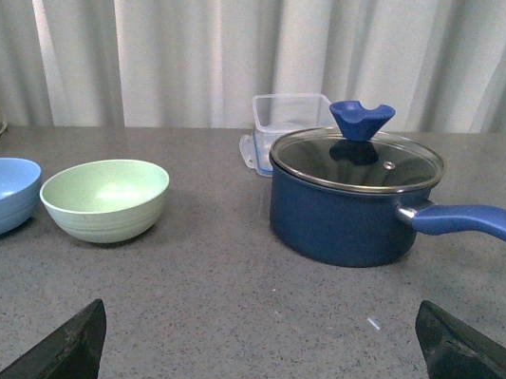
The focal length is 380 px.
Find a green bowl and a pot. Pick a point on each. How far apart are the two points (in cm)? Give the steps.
Green bowl: at (104, 200), depth ≈ 45.8 cm
Pot: at (351, 205), depth ≈ 32.8 cm
Difference across the image ≈ 25.5 cm
Depth difference = 45.8 − 32.8 = 13.0 cm
Straight-line distance = √(difference across the image² + depth difference²) = √(25.5² + 13.0²) = 28.6 cm
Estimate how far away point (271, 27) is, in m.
0.683
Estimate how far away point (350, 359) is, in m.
0.274
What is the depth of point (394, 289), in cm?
34.3
